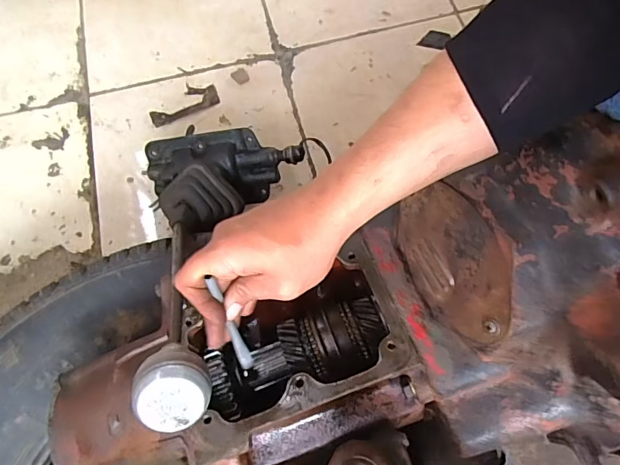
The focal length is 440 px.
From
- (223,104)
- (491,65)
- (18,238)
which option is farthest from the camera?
(223,104)

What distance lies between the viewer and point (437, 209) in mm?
385

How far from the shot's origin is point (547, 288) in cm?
32.3

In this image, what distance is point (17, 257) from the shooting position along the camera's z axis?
74.4cm

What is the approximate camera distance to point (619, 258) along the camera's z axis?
0.29 m

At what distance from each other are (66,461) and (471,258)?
388 mm

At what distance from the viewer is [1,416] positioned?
48.4 centimetres

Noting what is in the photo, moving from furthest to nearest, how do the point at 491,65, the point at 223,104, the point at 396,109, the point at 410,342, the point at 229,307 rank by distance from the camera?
the point at 223,104 → the point at 410,342 → the point at 229,307 → the point at 396,109 → the point at 491,65

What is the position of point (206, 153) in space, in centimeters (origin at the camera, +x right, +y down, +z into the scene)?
(-16.3, -12.4, 69.6)

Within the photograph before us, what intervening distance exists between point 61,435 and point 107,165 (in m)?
0.55

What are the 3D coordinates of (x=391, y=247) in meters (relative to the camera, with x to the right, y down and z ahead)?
(0.080, 0.014, 0.436)

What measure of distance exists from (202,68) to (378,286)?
2.293 ft

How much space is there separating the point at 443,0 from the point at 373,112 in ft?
1.13

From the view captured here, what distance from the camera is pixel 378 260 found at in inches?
16.86

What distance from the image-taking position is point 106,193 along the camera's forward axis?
2.636 feet

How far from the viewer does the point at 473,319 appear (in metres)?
0.35

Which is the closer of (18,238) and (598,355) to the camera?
(598,355)

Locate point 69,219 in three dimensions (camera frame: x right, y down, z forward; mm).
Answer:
(-423, -23, 778)

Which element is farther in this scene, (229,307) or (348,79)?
(348,79)

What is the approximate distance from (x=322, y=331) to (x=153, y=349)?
16.6 cm

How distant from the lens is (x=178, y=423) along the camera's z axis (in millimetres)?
276

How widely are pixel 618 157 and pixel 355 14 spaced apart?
806 mm

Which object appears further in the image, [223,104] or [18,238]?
[223,104]
